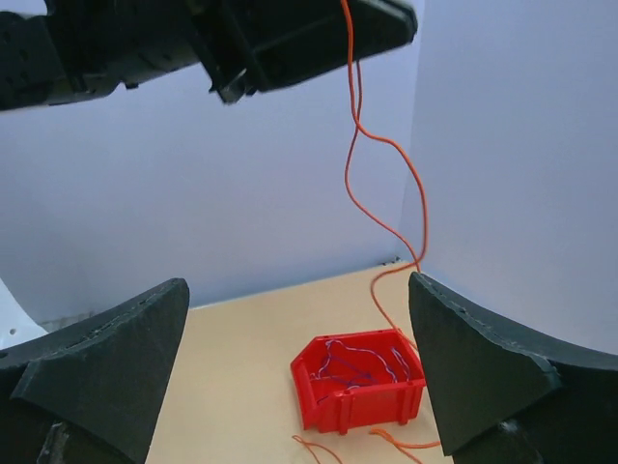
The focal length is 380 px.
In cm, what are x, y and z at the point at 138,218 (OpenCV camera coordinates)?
(-32.1, -2.9, 70.7)

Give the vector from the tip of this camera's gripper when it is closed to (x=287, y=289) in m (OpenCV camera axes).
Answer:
(-0.048, 0.103, 0.704)

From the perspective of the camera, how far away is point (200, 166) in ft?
2.362

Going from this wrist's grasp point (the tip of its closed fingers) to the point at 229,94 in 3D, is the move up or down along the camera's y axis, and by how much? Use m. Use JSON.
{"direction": "up", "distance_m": 0.095}

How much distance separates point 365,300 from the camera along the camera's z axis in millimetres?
821

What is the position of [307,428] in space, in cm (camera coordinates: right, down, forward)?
(-0.5, 25.6, 50.2)

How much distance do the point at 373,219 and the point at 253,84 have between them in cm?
76.8

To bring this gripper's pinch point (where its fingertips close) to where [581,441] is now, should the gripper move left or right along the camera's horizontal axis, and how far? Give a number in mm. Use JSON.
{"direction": "right", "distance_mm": 47}

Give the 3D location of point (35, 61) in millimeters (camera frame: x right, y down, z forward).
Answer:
(-177, -111, 242)

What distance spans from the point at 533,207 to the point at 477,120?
0.652 ft

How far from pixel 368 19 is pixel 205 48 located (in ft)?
0.279

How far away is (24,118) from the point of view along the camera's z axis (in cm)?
57.3

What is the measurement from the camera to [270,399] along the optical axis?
571 mm

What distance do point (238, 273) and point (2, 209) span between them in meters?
0.433

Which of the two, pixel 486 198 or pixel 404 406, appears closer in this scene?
pixel 404 406

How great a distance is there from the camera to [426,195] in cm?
90.1

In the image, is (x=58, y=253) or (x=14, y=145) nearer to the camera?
(x=14, y=145)

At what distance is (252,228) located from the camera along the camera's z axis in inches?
32.24

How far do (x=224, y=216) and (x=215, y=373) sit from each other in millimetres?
311

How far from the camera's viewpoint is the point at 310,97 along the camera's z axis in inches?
30.11

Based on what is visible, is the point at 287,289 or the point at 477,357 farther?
the point at 287,289

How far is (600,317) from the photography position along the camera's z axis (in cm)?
59.6

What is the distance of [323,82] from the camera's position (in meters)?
0.763

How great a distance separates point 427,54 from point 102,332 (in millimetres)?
884

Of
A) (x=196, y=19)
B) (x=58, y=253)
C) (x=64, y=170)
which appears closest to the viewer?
(x=196, y=19)

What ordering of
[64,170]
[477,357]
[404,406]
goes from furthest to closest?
1. [64,170]
2. [404,406]
3. [477,357]

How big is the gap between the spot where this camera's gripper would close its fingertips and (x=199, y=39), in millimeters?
140
